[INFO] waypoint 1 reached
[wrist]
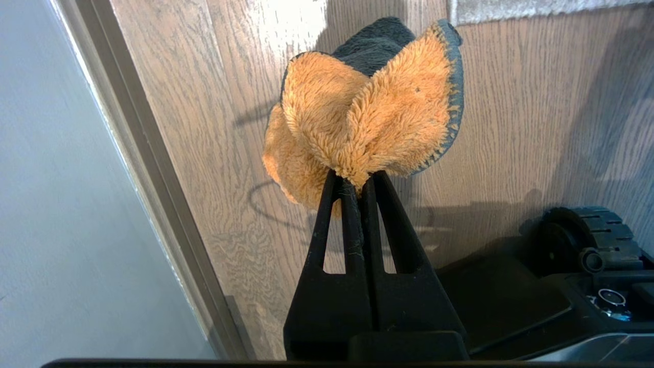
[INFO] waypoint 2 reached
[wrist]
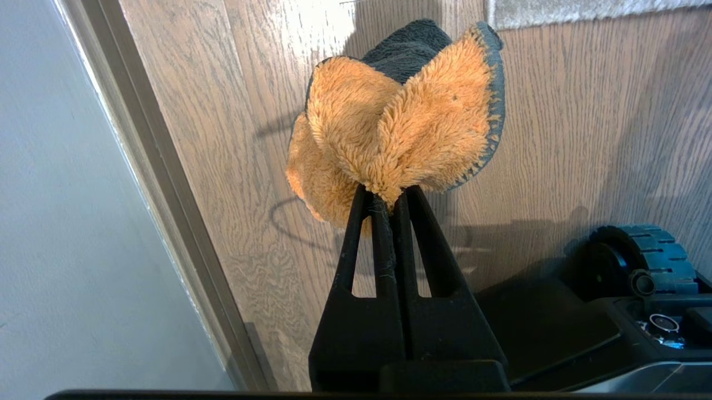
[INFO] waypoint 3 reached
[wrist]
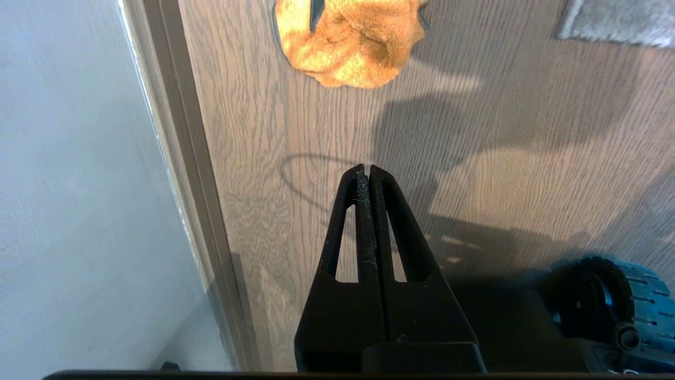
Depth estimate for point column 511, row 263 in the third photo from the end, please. It's about 49.6 centimeters away.
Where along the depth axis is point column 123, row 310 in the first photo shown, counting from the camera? I'd say 40.9 centimeters.
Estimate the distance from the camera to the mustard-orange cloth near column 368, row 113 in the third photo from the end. 13.2 centimeters or so.
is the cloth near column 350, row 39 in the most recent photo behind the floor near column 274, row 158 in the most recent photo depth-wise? Nope
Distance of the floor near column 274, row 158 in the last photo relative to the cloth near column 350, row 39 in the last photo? The distance is about 20.9 centimeters.
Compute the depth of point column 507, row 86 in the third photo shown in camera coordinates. 38.1 centimeters from the camera.
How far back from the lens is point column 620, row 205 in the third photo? Looks like 44.8 centimeters.
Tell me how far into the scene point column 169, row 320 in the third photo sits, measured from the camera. 51.0 centimeters from the camera.
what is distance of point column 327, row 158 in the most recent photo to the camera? Point column 327, row 158 in the most recent photo sits about 48.1 centimeters away.
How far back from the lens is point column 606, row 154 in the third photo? That's 40.8 centimeters.
